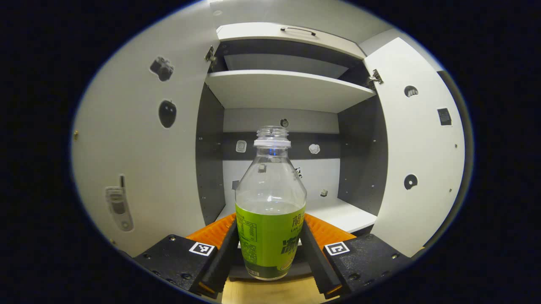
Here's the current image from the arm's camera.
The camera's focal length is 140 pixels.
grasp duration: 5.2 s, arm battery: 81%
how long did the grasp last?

5.2 seconds

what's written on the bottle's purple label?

the label is green, not purple

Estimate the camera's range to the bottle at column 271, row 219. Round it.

0.09 m

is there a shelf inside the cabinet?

yes, there is

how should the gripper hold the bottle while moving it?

keep it upright with a gentle but firm grip, since it has no cap and could spill.

